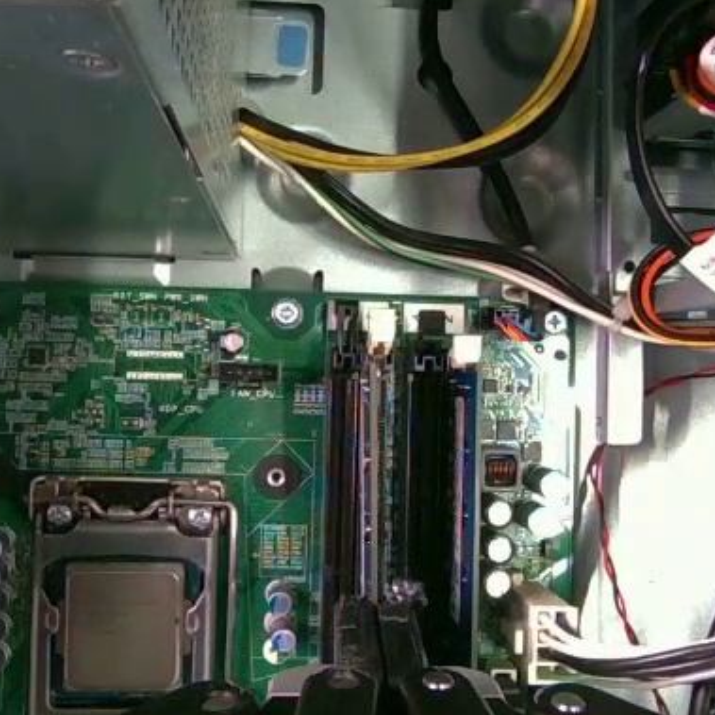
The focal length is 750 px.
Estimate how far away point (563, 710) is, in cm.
9.2
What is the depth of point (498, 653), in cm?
18.7
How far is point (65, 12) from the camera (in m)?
0.061
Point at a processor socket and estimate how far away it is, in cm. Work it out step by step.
Position in the image: (127, 619)
Endpoints: (124, 563), (124, 695)
Span in the image = 695 - 563 = 132 px
Physical span ~ 3.3 cm
Depth = focal length * physical span / span in the image = 750 * 3.3 / 132 = 18.8 cm
